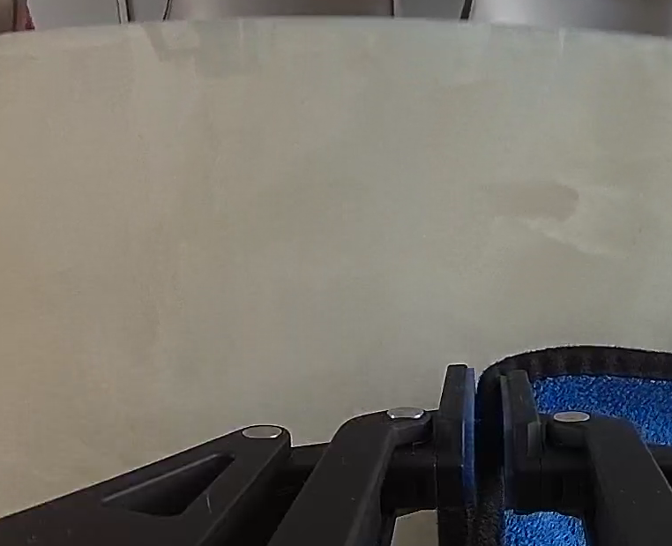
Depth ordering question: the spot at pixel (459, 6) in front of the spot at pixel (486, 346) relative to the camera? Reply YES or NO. NO
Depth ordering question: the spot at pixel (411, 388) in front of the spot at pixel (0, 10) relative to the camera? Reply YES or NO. YES
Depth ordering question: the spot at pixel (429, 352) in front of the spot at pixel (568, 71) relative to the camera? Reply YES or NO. YES
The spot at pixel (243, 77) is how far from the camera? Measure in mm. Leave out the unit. 401
